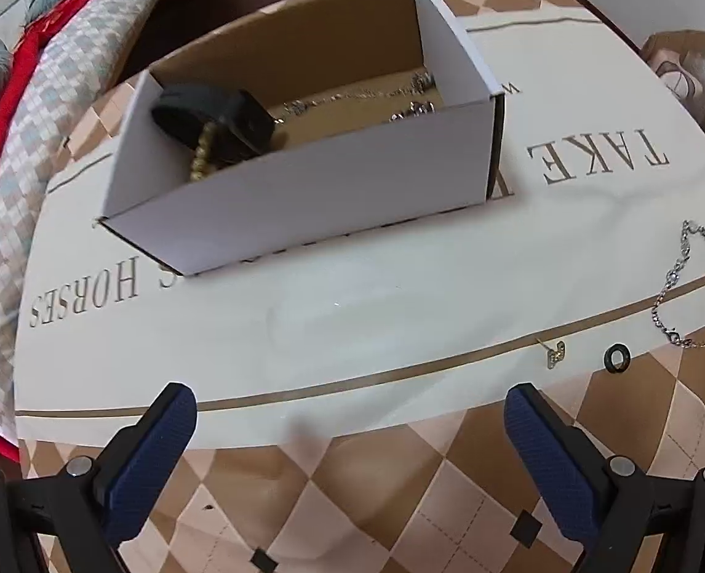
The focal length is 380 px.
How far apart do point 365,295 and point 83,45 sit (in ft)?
2.402

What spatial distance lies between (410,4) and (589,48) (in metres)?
0.147

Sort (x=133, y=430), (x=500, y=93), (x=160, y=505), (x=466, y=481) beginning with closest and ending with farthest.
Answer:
1. (x=133, y=430)
2. (x=500, y=93)
3. (x=466, y=481)
4. (x=160, y=505)

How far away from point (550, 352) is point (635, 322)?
0.049 m

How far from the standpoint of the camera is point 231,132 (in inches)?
7.23

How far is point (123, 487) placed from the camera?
63mm

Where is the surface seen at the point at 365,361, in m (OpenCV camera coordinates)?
(0.006, 0.034, 0.167)

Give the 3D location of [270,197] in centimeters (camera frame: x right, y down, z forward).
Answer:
(-3.4, -3.7, 15.2)

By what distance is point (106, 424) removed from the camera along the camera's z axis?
18.6 centimetres

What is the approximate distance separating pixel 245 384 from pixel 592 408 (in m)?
0.163

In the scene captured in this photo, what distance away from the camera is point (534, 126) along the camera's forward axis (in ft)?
0.615

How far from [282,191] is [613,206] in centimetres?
16.7

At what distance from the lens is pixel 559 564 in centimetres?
11.4

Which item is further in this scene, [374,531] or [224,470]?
[224,470]

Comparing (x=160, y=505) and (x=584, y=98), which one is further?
(x=584, y=98)

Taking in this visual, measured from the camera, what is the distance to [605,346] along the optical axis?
0.468 ft

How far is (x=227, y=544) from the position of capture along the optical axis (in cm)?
14.9

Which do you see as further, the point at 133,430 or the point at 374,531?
the point at 374,531

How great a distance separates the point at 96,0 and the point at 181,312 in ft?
3.028

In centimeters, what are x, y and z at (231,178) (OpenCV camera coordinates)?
(-4.7, -4.1, 13.6)

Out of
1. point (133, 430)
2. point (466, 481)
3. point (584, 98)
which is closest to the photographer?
point (133, 430)

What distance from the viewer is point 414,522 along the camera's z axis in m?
0.138

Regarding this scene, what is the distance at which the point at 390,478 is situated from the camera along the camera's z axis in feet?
0.483
